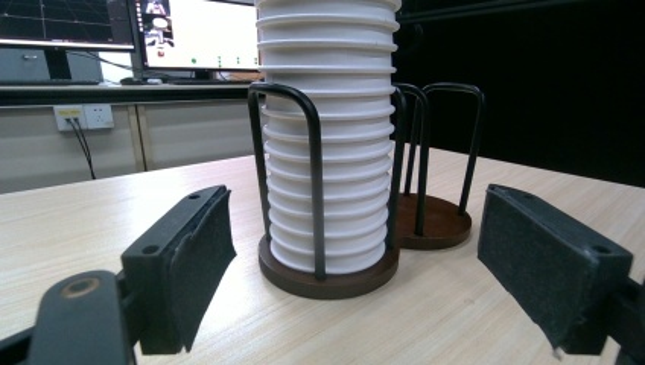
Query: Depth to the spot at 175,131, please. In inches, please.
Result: 56.6 inches
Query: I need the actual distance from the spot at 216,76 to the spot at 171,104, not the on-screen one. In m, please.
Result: 0.546 metres
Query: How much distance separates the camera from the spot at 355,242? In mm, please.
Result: 213 millimetres
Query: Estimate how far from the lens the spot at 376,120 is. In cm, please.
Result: 19.5 centimetres
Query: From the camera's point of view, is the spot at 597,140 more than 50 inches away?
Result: No
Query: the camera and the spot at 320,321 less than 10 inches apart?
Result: Yes
